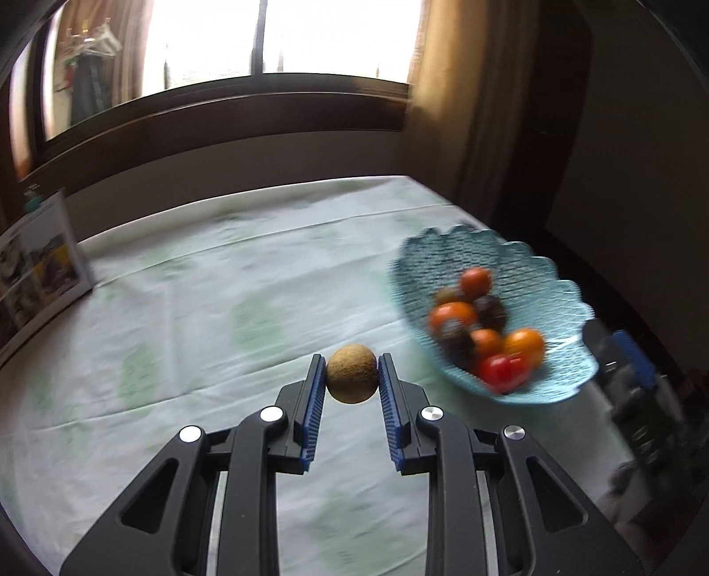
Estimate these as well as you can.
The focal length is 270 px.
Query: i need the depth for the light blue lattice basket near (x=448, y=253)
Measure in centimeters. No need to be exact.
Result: About 29 cm
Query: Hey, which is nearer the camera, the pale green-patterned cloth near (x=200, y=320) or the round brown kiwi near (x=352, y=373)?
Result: The round brown kiwi
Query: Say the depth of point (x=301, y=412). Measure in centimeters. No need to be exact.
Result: About 8 cm
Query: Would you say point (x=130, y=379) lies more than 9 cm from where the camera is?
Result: Yes
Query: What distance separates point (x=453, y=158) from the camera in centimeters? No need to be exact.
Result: About 73 cm
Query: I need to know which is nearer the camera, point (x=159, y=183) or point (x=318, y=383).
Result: Point (x=318, y=383)
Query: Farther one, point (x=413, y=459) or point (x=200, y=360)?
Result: Point (x=200, y=360)
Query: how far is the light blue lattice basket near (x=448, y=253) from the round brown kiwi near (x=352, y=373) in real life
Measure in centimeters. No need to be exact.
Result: About 22 cm
